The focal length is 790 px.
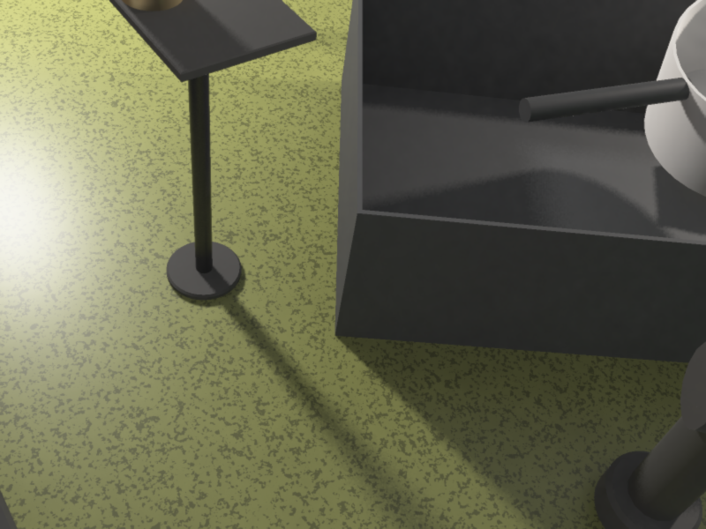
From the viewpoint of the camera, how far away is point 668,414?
29.44 inches

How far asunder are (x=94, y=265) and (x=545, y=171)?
1.727ft

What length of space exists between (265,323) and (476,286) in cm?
20.6

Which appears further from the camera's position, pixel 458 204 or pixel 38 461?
pixel 458 204

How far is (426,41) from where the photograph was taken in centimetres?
96.8

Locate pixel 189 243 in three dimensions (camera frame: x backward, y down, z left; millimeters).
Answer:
(-801, -21, 166)

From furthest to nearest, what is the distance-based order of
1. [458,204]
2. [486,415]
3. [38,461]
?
[458,204], [486,415], [38,461]

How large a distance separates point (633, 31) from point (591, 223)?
0.821 ft

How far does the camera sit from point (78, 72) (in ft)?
3.168

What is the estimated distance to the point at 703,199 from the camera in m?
0.952

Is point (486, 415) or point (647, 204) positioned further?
point (647, 204)

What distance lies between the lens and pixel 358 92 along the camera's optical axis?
28.83 inches

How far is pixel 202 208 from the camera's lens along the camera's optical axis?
2.327ft

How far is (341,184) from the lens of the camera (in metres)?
0.855

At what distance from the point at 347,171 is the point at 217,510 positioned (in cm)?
33.9

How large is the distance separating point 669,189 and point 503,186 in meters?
0.210

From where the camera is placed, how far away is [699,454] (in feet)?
1.849

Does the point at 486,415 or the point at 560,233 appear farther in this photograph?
the point at 486,415

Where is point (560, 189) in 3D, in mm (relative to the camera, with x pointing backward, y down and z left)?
(-931, -88, -244)

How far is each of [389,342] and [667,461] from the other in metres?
0.272

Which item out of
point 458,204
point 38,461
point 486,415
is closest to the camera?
point 38,461

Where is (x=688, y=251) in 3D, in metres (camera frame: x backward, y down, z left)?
(-0.664, -0.011, -0.281)

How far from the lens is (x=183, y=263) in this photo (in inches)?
30.85
